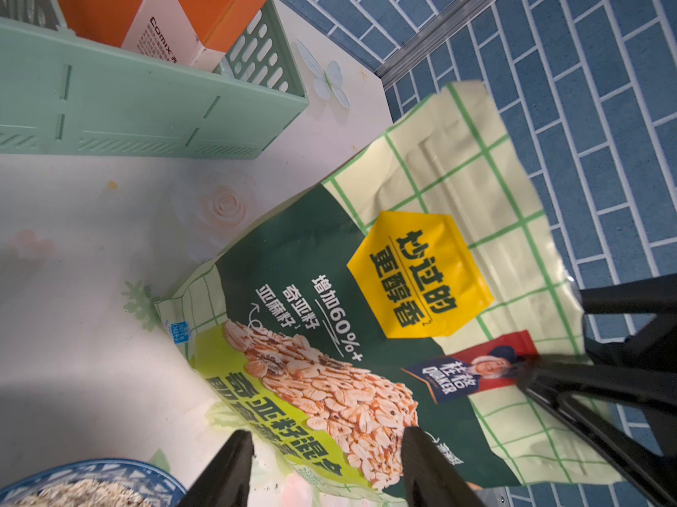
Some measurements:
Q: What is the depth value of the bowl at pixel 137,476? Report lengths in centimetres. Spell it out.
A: fourteen centimetres
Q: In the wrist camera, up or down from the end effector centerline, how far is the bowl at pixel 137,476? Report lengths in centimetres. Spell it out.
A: down by six centimetres
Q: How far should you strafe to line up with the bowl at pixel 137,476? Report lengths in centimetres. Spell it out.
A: left by nine centimetres
